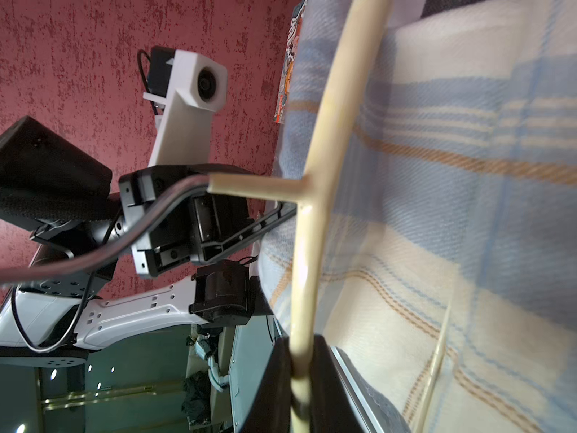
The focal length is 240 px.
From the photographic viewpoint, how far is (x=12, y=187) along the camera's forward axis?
0.526 feet

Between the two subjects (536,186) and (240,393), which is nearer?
(536,186)

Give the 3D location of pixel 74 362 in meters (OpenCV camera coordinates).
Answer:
(-0.307, 0.195, 0.365)

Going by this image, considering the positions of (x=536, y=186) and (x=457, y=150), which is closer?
(x=536, y=186)

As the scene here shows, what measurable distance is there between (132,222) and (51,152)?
78 millimetres

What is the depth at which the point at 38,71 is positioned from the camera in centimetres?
49.0

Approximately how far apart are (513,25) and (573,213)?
0.09 metres

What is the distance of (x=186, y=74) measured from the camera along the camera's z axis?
16.1cm

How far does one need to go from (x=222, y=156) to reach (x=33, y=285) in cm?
44.3

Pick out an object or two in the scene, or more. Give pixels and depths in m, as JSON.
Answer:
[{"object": "scarf", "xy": [480, 187], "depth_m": 0.119}]

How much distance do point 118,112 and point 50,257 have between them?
16.78 inches

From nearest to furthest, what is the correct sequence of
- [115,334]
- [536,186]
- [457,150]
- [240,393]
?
[536,186], [457,150], [115,334], [240,393]

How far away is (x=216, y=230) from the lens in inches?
6.56

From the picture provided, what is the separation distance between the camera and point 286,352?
0.08m

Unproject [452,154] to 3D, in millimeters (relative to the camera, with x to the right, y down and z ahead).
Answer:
(93, -33, 133)

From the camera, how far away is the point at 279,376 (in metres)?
0.07

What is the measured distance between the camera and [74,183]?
183mm

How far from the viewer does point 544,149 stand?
9.8cm
